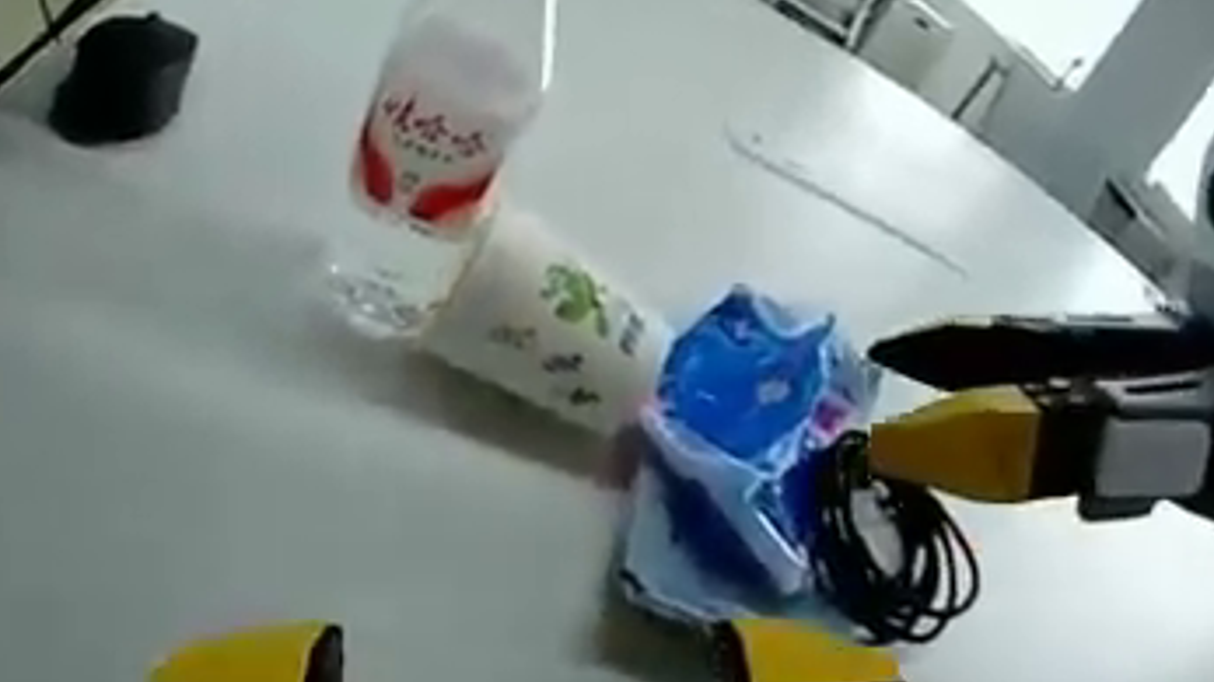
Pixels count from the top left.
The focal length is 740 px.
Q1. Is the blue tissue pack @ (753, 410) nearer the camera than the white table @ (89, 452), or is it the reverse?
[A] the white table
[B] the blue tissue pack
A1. [A]

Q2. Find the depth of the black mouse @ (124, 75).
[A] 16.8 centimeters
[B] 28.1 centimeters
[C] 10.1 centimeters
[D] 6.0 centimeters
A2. [B]

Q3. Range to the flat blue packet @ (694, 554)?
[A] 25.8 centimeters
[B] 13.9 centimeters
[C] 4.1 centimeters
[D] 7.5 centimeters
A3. [A]

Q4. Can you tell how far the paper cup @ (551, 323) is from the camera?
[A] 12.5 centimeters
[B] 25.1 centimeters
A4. [B]

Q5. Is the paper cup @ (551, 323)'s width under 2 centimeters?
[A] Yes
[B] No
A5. [B]

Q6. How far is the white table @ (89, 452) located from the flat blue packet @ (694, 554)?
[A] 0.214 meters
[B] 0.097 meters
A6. [A]

